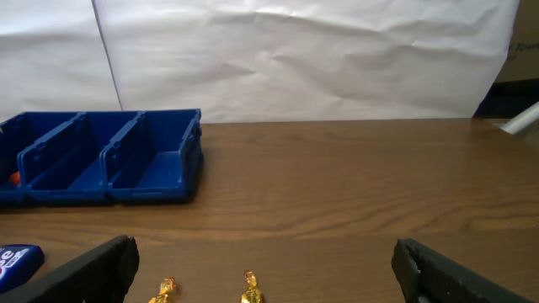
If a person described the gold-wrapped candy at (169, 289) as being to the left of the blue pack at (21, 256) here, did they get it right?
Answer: no
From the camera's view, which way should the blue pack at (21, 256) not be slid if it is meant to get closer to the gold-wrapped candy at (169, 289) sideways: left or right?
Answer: left
